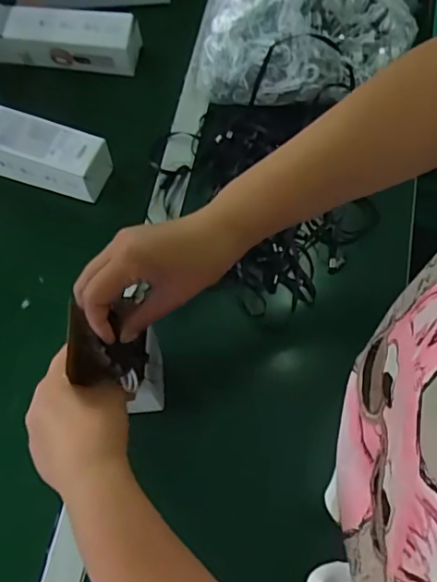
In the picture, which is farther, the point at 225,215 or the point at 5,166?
the point at 5,166

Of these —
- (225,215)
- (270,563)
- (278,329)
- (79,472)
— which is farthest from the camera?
(278,329)

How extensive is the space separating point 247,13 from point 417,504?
665 millimetres

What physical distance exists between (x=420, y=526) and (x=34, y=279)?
56.5 centimetres

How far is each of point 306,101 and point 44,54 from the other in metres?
0.386

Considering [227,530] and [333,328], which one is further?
[333,328]

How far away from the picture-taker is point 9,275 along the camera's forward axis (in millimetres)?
658

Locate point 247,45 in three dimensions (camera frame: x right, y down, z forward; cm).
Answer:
(3.8, -32.8, 69.6)

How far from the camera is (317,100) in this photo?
2.335ft

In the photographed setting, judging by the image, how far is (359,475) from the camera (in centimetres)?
31.8

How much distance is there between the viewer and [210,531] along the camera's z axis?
529mm

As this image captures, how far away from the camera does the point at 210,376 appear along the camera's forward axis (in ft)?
1.992

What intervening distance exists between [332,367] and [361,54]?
0.434 meters

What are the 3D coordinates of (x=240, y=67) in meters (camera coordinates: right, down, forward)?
(0.030, -0.297, 0.695)

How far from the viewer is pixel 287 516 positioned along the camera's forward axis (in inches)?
21.42

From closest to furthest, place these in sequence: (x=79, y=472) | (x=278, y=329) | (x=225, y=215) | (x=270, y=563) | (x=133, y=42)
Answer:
(x=79, y=472)
(x=225, y=215)
(x=270, y=563)
(x=278, y=329)
(x=133, y=42)

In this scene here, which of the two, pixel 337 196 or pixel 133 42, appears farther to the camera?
pixel 133 42

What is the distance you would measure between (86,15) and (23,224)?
12.11 inches

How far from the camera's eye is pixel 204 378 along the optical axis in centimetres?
60.5

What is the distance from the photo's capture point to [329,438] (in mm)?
586

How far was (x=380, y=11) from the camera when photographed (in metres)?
0.711

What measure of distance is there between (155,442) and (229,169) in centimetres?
35.3

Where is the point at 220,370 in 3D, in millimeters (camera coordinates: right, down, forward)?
(2, 91, 610)
